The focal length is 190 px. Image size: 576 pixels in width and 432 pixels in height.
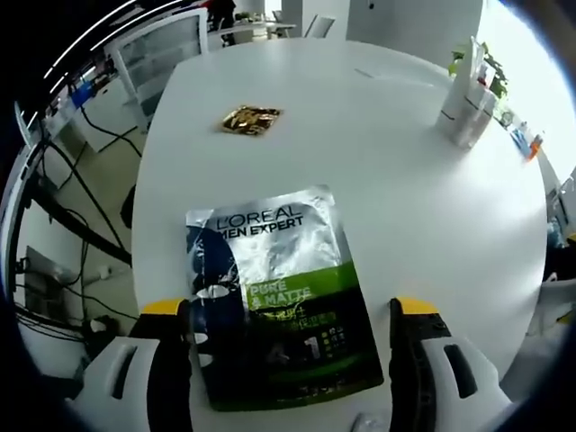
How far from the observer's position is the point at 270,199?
150mm

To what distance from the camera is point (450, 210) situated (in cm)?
14.8

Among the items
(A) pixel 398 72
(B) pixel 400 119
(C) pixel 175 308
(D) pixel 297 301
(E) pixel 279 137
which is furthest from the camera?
(A) pixel 398 72

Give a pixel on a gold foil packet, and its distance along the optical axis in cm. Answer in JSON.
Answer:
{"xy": [252, 119], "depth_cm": 20.4}

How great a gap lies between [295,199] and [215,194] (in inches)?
2.68

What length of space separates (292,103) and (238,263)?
21.2 cm

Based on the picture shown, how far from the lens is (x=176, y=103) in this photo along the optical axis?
25.2 centimetres

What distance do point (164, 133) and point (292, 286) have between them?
25.6cm

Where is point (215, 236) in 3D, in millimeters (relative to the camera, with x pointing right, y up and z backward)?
(-56, -15, -132)

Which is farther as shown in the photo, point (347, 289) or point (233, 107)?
point (233, 107)

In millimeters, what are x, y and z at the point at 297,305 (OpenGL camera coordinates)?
(3, -55, -109)

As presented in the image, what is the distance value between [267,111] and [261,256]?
0.183 meters

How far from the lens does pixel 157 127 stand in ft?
0.708

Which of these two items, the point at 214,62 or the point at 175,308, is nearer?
the point at 175,308

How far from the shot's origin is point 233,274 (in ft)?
0.390

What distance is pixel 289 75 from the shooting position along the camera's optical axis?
0.941ft

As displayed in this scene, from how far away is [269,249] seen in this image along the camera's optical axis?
5.07 inches

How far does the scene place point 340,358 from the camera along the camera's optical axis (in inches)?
3.62
